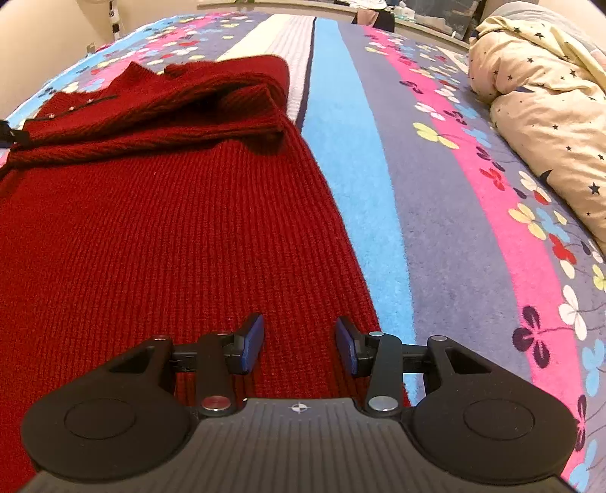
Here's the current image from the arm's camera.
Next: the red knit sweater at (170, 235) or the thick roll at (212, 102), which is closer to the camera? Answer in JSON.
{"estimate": "red knit sweater"}

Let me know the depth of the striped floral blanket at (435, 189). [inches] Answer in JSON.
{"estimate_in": 11.3}

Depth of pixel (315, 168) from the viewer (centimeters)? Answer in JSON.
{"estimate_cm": 23.7}

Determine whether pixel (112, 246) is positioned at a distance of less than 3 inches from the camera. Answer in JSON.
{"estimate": false}

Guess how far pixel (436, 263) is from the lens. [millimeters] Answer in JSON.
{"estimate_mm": 223}

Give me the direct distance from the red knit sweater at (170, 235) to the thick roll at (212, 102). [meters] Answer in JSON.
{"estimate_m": 0.153}

